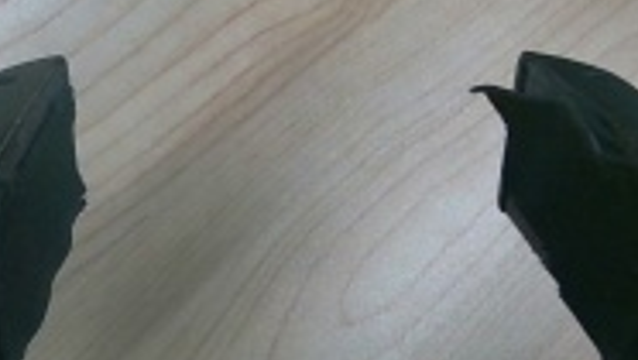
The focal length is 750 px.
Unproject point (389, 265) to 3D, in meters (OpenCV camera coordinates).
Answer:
(0.015, 0.019, 0.168)

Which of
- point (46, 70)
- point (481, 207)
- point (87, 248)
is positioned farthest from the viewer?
point (481, 207)

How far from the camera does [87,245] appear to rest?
0.154 m

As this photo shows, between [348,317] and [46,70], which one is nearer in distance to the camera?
[46,70]

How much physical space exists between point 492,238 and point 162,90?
3.19 inches

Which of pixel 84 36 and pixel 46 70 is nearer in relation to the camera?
pixel 46 70

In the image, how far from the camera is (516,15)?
18.2 centimetres

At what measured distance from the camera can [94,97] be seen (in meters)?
0.157

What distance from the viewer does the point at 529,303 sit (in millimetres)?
175

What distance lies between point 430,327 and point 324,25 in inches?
2.80

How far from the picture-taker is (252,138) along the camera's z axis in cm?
16.4

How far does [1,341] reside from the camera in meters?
0.079

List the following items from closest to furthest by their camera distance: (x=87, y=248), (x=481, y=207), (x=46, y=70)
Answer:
(x=46, y=70) → (x=87, y=248) → (x=481, y=207)

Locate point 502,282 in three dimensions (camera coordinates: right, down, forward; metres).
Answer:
(0.040, 0.023, 0.174)

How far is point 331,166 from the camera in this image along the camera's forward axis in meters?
0.167

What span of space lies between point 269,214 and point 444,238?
0.131 ft

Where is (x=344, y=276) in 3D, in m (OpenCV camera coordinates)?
(0.005, 0.021, 0.166)

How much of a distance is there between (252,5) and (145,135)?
3.8cm

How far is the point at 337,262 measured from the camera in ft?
0.544

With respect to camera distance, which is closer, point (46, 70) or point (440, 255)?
point (46, 70)

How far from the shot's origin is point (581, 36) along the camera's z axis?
18.5 cm

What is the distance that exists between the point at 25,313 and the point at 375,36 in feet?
0.363

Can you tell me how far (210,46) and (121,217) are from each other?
0.043 m
